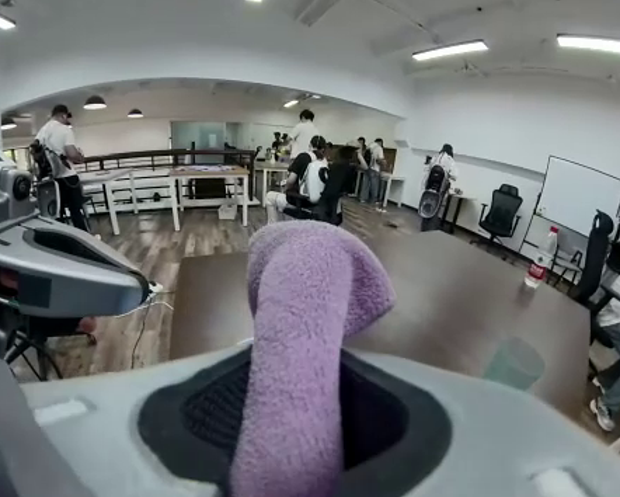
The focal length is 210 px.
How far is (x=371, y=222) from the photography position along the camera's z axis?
159.02 inches

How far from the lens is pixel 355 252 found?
0.11m

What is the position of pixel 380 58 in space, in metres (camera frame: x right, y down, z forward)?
(1.705, -4.285, 3.750)

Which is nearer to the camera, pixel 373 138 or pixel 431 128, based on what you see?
pixel 431 128

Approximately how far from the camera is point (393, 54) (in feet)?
11.66

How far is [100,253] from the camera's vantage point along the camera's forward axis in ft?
0.36

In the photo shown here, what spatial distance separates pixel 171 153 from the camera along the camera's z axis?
3.23 m

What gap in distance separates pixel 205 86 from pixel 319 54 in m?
2.38

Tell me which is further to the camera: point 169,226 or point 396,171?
point 396,171

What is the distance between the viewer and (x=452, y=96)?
12.063 ft

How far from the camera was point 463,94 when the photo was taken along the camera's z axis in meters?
3.44

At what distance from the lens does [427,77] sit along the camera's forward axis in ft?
13.33

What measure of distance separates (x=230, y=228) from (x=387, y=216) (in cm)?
335.8

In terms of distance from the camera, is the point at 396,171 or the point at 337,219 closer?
the point at 337,219

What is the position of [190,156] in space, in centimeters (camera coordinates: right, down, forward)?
(-226.5, -175.7, 346.8)

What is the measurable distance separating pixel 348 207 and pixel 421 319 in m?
4.68

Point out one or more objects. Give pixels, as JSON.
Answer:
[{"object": "whiteboard", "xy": [578, 200]}]

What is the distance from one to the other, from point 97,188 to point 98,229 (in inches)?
35.03
